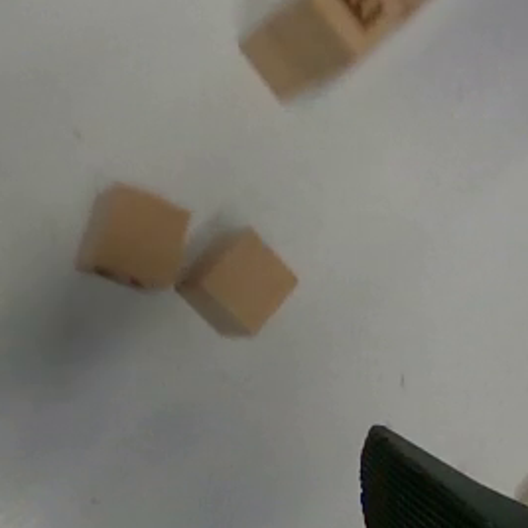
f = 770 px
<question>I'd like to know the width of the plain cube at [134, 239]. A rough figure will do.</question>
<answer>Something like 0.04 m.</answer>
<question>I'd like the distance from the camera to the plain cube at [134, 239]. A rough figure will do.</question>
<answer>Estimated at 0.27 m.</answer>
